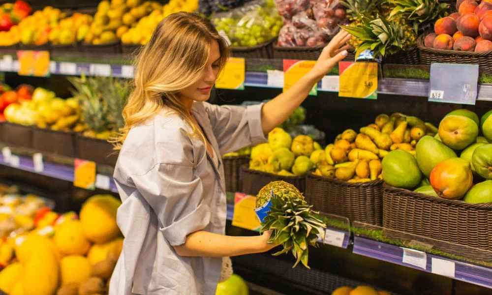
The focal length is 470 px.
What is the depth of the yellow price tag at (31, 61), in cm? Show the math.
Opposite edges: (18, 63), (49, 63)
Actual span ≈ 18.1 cm
Span in pixels = 49 - 18 = 31 px
Distance from the camera = focal length * actual span / span in pixels = 470 * 18.1 / 31 = 274.4 cm
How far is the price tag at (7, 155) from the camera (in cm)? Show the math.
Opposite edges: (4, 146), (9, 162)
Actual span ≈ 10.0 cm
Span in pixels = sqrt((9 - 4)^2 + (162 - 146)^2) = 17 px
Distance from the camera = focal length * actual span / span in pixels = 470 * 10.0 / 17 = 276.5 cm
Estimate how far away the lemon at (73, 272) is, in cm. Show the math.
Opposite edges: (60, 270), (91, 269)
Actual span ≈ 13.6 cm
Span in pixels = sqrt((91 - 60)^2 + (270 - 269)^2) = 31 px
Distance from the camera = focal length * actual span / span in pixels = 470 * 13.6 / 31 = 206.2 cm
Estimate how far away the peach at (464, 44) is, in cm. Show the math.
Opposite edges: (453, 43), (476, 43)
Actual span ≈ 6.3 cm
Span in pixels = 476 - 453 = 23 px
Distance from the camera = focal length * actual span / span in pixels = 470 * 6.3 / 23 = 128.7 cm
